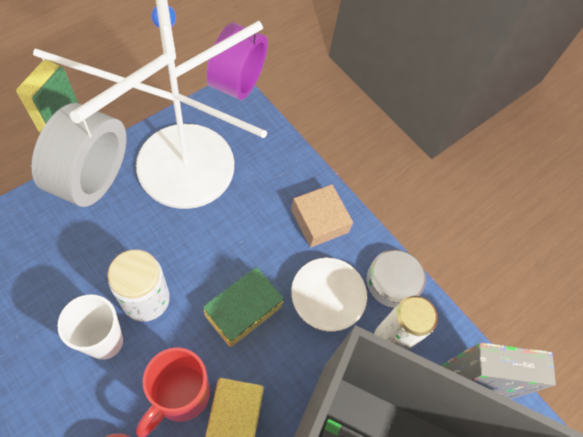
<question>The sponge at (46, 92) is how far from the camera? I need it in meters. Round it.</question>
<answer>0.69 metres</answer>
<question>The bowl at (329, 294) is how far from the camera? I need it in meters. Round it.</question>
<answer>0.83 metres</answer>
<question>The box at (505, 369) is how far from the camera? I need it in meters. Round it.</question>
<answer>0.62 metres</answer>
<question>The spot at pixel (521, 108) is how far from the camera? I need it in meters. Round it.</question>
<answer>2.07 metres</answer>
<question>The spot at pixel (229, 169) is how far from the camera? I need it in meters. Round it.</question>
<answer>0.90 metres</answer>
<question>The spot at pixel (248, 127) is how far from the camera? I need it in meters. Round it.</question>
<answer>0.65 metres</answer>
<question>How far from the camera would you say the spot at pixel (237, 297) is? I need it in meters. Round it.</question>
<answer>0.77 metres</answer>
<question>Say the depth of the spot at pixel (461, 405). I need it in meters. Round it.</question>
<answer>0.63 metres</answer>
